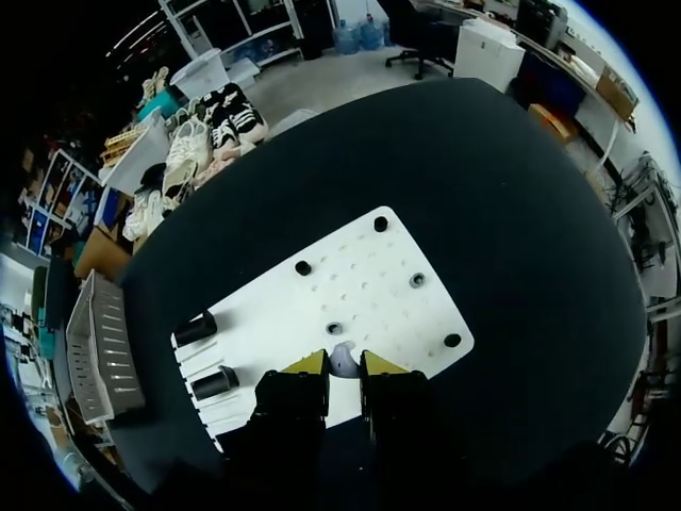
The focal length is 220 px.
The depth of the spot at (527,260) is 181 millimeters.
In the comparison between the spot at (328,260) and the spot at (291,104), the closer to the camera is the spot at (328,260).
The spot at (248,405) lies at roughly 178 millimeters from the camera.
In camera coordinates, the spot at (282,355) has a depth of 187 millimeters.
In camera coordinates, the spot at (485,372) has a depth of 162 millimeters.
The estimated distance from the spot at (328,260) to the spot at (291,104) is 1899 millimeters.
